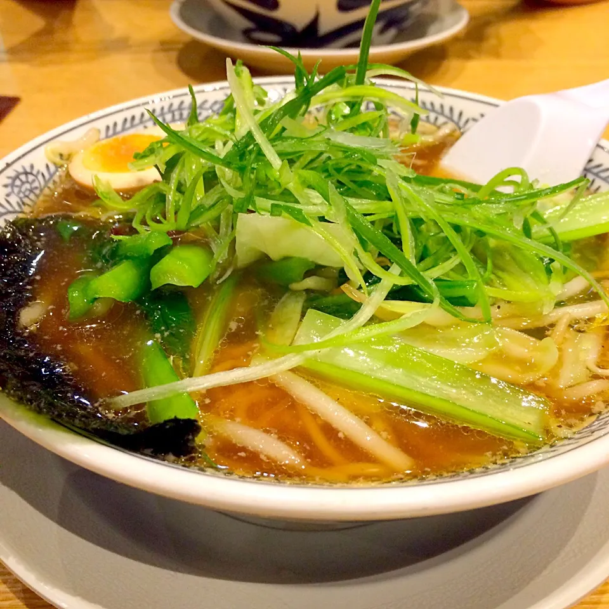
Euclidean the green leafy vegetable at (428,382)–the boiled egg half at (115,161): 18 centimetres
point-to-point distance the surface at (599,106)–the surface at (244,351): 20 centimetres
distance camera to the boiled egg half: 39 centimetres
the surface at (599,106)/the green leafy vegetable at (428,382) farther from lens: the surface at (599,106)
